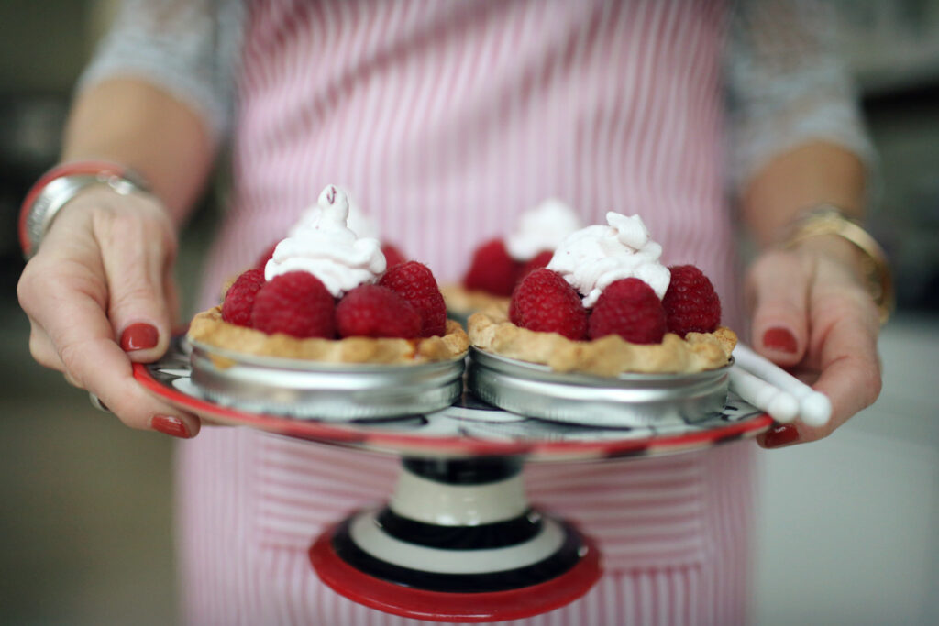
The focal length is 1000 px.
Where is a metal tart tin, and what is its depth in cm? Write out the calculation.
Location: (323, 385)
Endpoints: (192, 378), (460, 392)
Size in the image = √((460 - 192)² + (392 - 378)²) = 268 px
Real size ≈ 8.8 cm
Distance from the camera = focal length · real size / size in the image = 1000 · 8.8 / 268 = 32.8 cm
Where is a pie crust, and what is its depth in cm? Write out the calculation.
Location: (328, 348)
Endpoints: (191, 334), (464, 351)
Size in the image = √((464 - 191)² + (351 - 334)²) = 274 px
Real size ≈ 9.3 cm
Distance from the camera = focal length · real size / size in the image = 1000 · 9.3 / 274 = 33.9 cm
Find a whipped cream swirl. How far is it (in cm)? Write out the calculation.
Location: (611, 258)
Endpoints: (547, 264), (661, 253)
Size in the image = √((661 - 547)² + (264 - 253)²) = 115 px
Real size ≈ 4.3 cm
Distance from the camera = focal length · real size / size in the image = 1000 · 4.3 / 115 = 37.4 cm
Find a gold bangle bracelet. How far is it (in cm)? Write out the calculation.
Location: (856, 237)
Endpoints: (808, 210), (895, 297)
Size in the image = √((895 - 808)² + (297 - 210)²) = 123 px
Real size ≈ 5.8 cm
Distance from the camera = focal length · real size / size in the image = 1000 · 5.8 / 123 = 47.2 cm
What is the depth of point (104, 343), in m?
0.368
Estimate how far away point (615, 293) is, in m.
0.364
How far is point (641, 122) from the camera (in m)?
0.546
